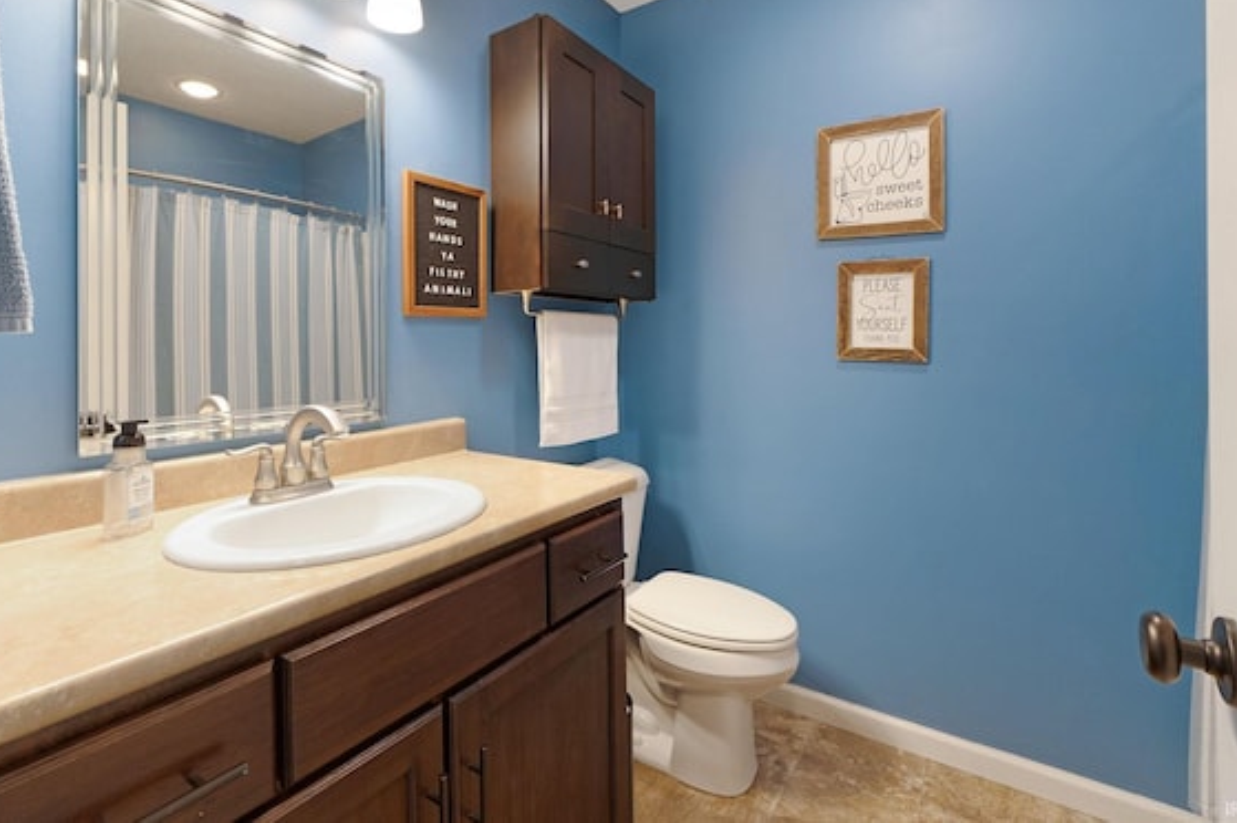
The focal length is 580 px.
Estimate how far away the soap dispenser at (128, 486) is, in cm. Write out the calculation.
Endpoints: (129, 420), (128, 536)
Actual size: about 17.8 cm
Size in the image = sqrt((129 - 128)^2 + (536 - 420)^2) = 116 px
Distance = focal length * actual size / size in the image = 580 * 17.8 / 116 = 89.0 cm
